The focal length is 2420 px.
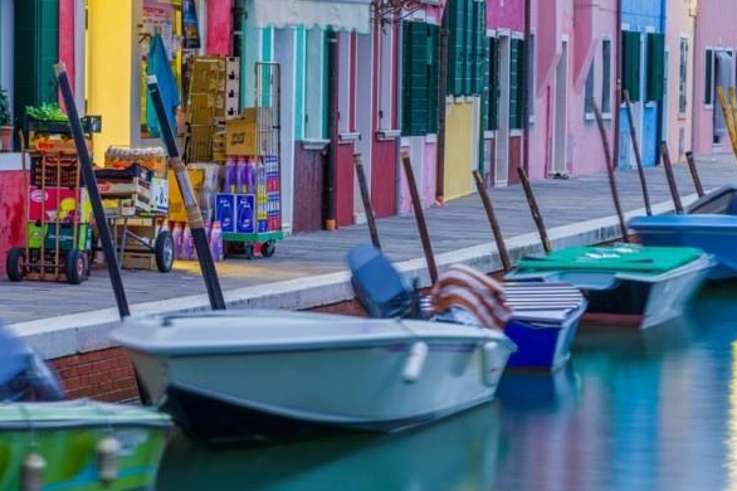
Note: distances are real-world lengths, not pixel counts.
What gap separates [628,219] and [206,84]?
8.05 metres

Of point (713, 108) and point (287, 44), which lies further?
point (713, 108)

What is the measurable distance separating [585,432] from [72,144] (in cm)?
446

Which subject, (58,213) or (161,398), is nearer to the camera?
(161,398)

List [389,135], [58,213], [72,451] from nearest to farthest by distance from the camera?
[72,451], [58,213], [389,135]

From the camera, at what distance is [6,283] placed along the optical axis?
16900 mm

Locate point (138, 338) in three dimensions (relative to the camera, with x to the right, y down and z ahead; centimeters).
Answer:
(-121, 49, 1272)

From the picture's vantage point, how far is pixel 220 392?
13.1 meters

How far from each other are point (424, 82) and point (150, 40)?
29.6 ft

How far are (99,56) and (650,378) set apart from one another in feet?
17.6

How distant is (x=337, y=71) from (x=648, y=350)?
6.09m

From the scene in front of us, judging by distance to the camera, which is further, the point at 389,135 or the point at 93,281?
the point at 389,135

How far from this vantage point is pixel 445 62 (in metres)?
30.5

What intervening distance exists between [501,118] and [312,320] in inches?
865

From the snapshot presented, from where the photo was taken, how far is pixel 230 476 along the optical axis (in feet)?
43.4

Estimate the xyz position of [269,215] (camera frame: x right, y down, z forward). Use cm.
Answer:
(-83, -25, 2046)

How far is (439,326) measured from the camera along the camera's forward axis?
14.7 metres

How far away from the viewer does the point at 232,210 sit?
797 inches

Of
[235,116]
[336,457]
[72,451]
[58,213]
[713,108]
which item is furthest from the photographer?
[713,108]

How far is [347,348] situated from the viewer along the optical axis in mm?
13468

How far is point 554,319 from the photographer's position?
17619mm

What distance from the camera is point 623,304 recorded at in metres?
21.0

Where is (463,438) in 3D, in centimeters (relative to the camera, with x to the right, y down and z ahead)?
(59, 119, 1491)
